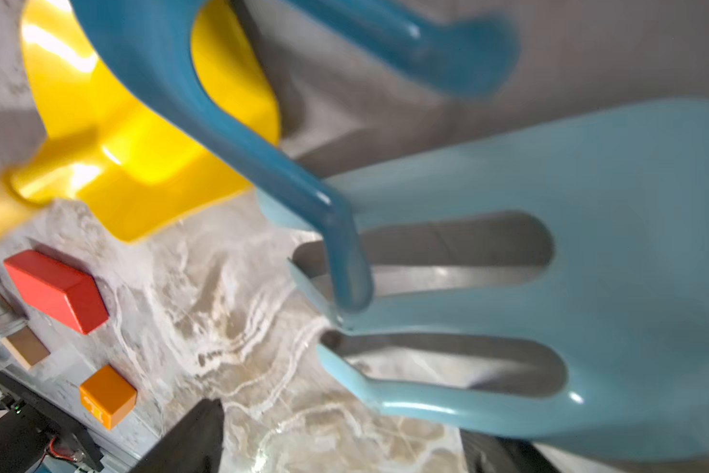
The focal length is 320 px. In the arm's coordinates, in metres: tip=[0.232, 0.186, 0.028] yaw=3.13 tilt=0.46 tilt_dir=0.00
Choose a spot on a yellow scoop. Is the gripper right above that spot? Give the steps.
Yellow scoop: at (116, 158)
Going straight down, the gripper lands at: (368, 370)
Offset right in the picture ≈ -0.088 m
Offset up in the picture ≈ 0.060 m
Picture right, in the arm's axes = (cos(yaw), sin(yaw)) = (cos(3.13), sin(3.13)) = (-1.000, 0.012)
Picture up, in the arm's axes = (-sin(yaw), cos(yaw)) = (-0.012, -1.000)
Move = offset right × picture right + offset up × picture up = -0.088 × (-1.000, 0.012) + 0.060 × (-0.012, -1.000) = (0.087, -0.061) m
New position = tip + move = (0.232, 0.186) + (0.087, -0.061) = (0.319, 0.125) m
Length of the move = √(0.087² + (-0.061)²) = 0.106 m
Lined up (within 0.02 m)? 0.106 ≥ 0.02, so no
